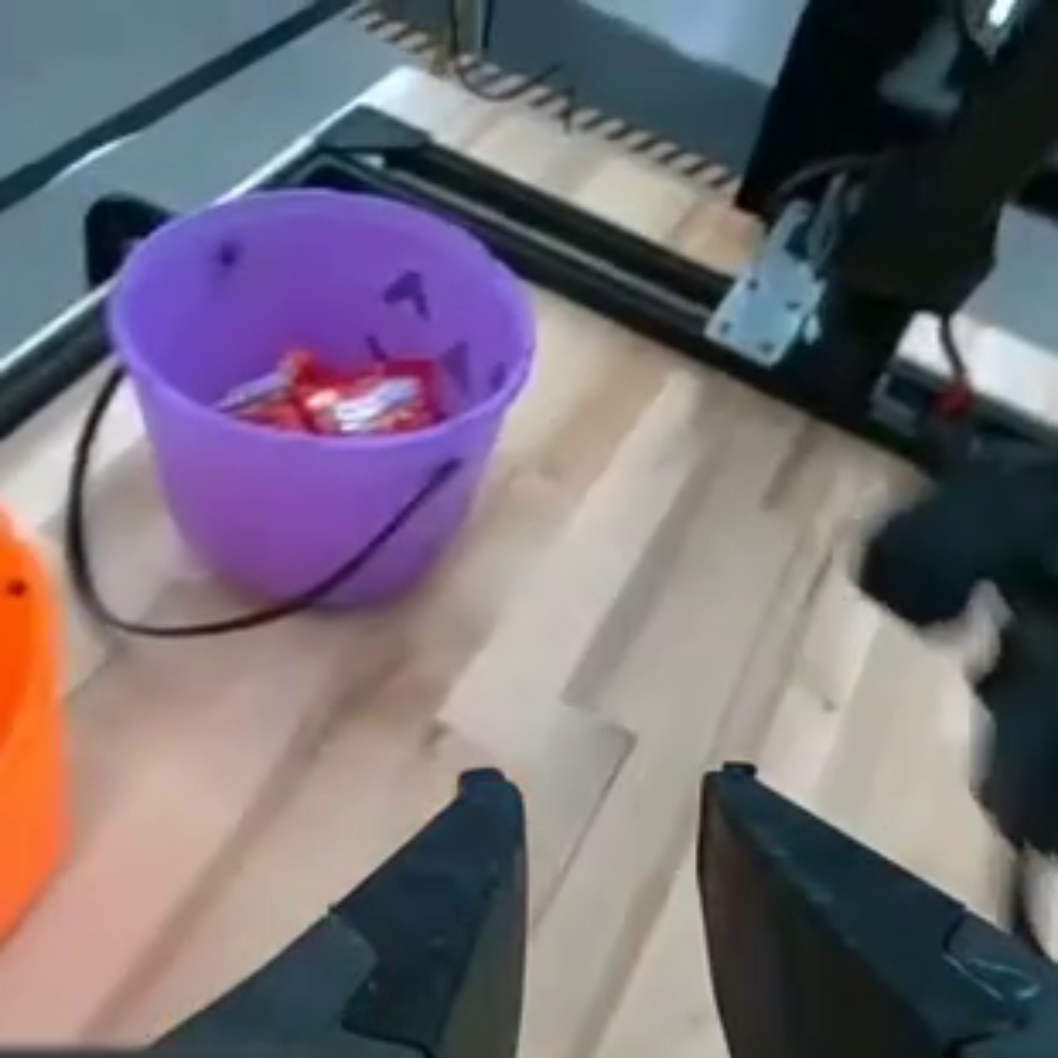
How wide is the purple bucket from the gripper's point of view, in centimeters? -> Looks like 16.9 centimeters.
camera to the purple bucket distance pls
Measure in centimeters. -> 55.3 centimeters, roughly.
